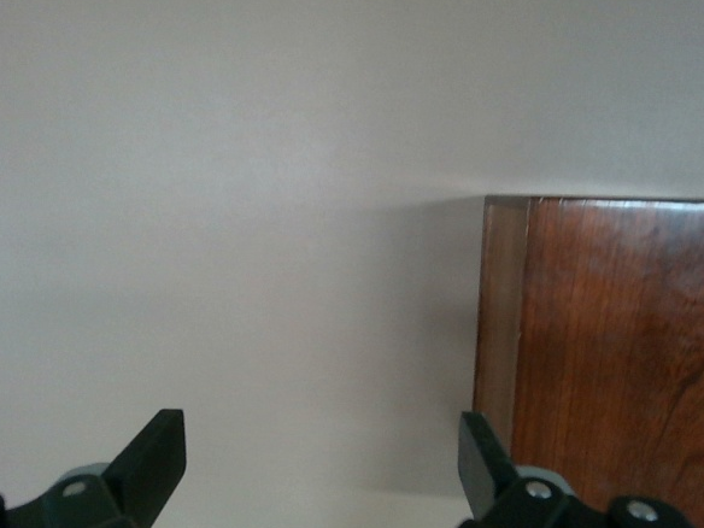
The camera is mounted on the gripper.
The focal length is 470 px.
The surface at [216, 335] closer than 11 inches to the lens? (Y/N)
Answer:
N
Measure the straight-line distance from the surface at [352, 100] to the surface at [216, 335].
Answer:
14.2 inches
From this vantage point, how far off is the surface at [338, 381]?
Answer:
24.9 inches
